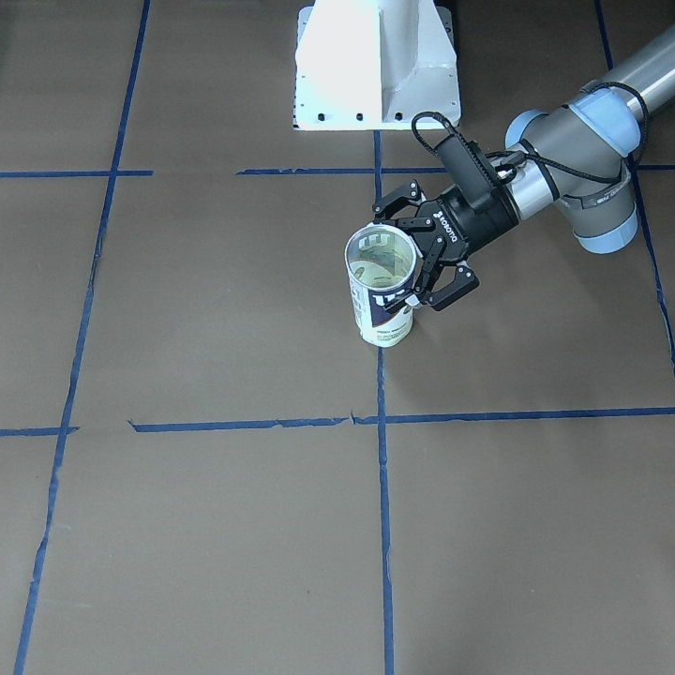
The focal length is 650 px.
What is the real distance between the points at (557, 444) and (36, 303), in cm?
72.5
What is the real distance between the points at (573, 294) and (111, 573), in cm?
68.6
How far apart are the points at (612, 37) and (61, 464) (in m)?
1.087
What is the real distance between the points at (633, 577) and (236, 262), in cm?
66.4
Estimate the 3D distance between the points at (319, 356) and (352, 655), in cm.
36.6
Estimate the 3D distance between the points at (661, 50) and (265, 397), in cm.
66.3
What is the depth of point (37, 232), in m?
0.923
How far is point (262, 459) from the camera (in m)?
0.807
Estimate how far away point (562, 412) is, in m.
0.848
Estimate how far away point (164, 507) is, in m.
0.778
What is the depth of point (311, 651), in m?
0.725
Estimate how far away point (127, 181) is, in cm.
96.6
